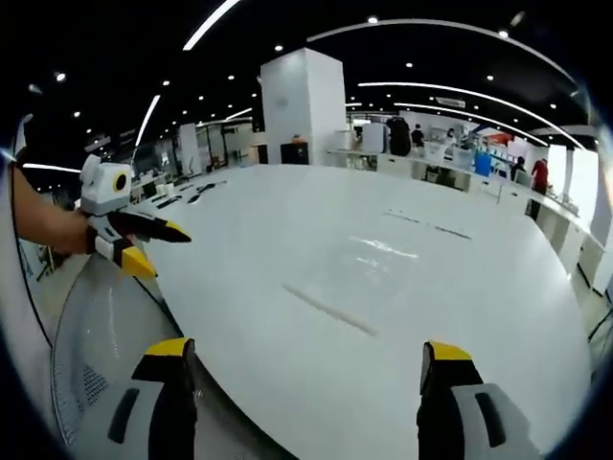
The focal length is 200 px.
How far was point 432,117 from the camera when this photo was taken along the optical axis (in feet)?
15.395

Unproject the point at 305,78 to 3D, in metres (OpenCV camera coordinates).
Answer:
(-0.038, -2.389, 2.121)

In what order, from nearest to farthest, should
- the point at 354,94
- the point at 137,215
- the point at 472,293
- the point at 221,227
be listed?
1. the point at 137,215
2. the point at 472,293
3. the point at 221,227
4. the point at 354,94

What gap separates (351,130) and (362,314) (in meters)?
2.795

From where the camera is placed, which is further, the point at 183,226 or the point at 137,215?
the point at 183,226

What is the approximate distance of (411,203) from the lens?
2.082 ft

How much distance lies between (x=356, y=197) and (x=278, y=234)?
0.349 meters

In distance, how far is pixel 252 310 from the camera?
0.281 meters

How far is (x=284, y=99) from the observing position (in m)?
2.487

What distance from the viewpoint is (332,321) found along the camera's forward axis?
0.258 metres

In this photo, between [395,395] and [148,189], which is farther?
[148,189]

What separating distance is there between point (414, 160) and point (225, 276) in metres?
2.392

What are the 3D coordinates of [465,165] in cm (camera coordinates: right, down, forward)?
(197.9, -101.8, 179.4)

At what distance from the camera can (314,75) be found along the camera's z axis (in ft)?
7.040

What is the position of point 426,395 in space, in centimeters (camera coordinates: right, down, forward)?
(5.4, 6.7, 6.0)

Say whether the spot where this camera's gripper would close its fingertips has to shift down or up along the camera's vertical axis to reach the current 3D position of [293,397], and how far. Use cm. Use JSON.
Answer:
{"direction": "down", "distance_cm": 10.3}

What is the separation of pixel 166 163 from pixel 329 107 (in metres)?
5.095

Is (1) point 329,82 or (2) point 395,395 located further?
(1) point 329,82

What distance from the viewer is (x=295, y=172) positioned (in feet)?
3.933

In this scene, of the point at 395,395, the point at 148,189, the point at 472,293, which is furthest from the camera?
the point at 148,189

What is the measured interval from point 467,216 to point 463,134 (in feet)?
22.083

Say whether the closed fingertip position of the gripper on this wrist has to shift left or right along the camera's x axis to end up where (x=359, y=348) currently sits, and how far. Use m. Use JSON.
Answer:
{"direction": "right", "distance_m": 0.052}

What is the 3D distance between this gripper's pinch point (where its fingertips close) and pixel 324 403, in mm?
111

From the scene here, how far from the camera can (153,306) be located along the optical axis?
0.916ft

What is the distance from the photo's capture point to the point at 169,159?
183.74 inches

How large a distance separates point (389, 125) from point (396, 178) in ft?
6.543

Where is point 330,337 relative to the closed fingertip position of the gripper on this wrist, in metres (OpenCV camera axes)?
(0.018, 0.060, 0.108)
